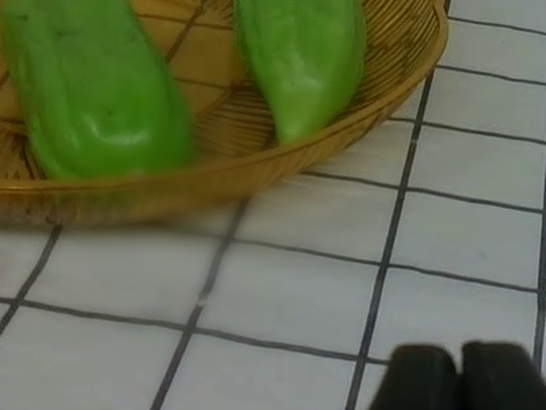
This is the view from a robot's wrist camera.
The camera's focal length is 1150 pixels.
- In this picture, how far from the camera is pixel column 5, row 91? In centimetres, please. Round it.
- 42cm.
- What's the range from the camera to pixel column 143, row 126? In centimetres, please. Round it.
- 34cm.
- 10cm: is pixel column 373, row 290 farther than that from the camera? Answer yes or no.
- Yes.
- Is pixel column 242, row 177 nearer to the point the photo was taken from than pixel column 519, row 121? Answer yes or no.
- Yes.
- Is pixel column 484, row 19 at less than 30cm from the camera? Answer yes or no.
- No.
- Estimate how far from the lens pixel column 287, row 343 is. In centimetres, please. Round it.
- 32cm.
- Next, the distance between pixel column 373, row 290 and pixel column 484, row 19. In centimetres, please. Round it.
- 18cm.
